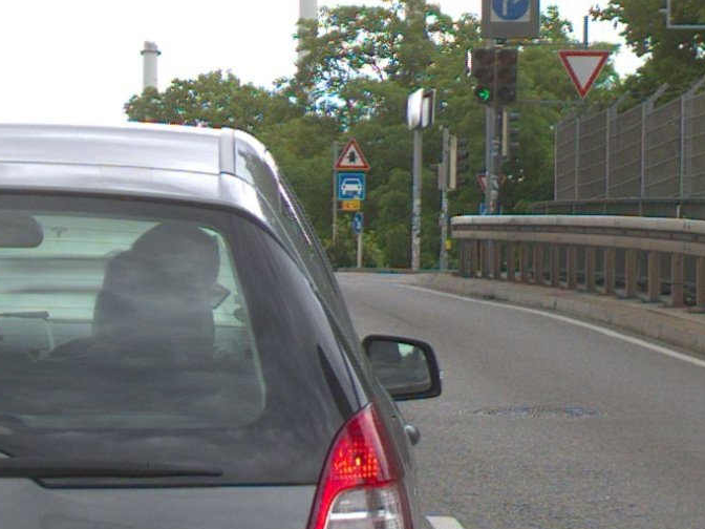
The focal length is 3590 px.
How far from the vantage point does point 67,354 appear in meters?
5.82

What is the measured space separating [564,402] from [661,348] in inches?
268

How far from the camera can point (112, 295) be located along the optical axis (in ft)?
19.2

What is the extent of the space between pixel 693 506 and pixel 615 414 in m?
5.32

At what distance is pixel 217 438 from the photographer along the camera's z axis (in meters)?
5.83

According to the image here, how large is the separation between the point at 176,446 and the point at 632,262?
117 feet

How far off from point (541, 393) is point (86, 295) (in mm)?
17033

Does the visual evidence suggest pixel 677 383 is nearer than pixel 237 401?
No

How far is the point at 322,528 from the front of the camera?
579 cm

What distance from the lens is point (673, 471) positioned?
17.4 metres

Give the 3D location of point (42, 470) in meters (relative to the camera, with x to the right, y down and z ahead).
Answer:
(-0.50, 0.33, 5.81)

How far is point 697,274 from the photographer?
37.1 metres

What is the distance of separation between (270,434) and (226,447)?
16 centimetres

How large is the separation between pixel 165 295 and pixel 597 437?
1356 cm

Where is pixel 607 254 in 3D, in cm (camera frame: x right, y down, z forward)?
(307, -12, 4342)

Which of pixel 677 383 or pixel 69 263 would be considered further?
pixel 677 383

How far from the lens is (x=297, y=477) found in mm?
5737

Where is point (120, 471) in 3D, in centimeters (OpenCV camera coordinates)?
(-37, 33, 580)

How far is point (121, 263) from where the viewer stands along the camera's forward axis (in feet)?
19.1

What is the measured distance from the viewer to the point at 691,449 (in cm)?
1866
